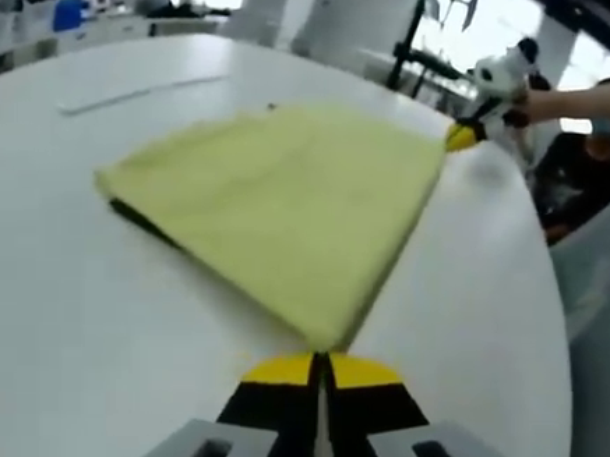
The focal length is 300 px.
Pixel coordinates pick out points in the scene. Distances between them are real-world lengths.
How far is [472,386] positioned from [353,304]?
0.09 m

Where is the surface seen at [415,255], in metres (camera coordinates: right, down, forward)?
(0.083, 0.020, 0.212)

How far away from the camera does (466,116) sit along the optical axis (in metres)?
0.38

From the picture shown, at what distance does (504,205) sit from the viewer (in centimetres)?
34.7

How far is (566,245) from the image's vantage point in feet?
0.89

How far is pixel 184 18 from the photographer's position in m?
2.01

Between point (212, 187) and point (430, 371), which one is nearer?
point (430, 371)

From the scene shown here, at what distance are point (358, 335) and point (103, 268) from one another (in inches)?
5.77

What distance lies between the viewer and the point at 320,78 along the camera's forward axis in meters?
0.63

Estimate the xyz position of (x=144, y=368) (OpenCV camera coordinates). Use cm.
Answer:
(-7.2, 6.2, 10.7)

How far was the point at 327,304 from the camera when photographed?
15.0cm

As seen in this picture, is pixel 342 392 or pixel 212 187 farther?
pixel 212 187

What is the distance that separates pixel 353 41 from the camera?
3.85 metres

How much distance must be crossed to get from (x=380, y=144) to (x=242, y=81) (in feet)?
0.94

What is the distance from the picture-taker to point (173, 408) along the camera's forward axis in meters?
0.10

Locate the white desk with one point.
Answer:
[14, 319]

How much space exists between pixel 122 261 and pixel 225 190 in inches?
3.43

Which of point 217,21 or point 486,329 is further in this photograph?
point 217,21
